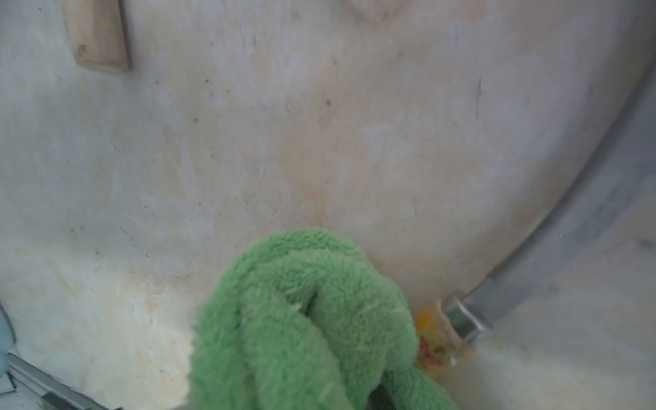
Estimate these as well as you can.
Are the camera and pixel (x=150, y=200) more than 0.27 meters apart? Return a boolean.
false

Depth comparison between pixel (x=488, y=216) and pixel (x=137, y=62): which is farther?
pixel (x=137, y=62)

Is the spot seen at (x=568, y=227) or pixel (x=427, y=284) the nearer one?
the spot seen at (x=568, y=227)

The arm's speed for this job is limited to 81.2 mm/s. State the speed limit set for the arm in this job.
The arm's speed limit is 81.2 mm/s.

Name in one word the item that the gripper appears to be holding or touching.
Cloth

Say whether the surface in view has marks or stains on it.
Yes, it has marks and stains.

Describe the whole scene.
A fluffy green cloth is bunched up at the bottom of the view, over a pale, stained surface. A long, curved grey object runs down the right side to a metallic band beside a colourful patterned piece. The end of a wooden piece like a handle shows at the top left.

0.16 meters: is pixel (x=554, y=53) farther than that from the camera? Return a boolean.
false

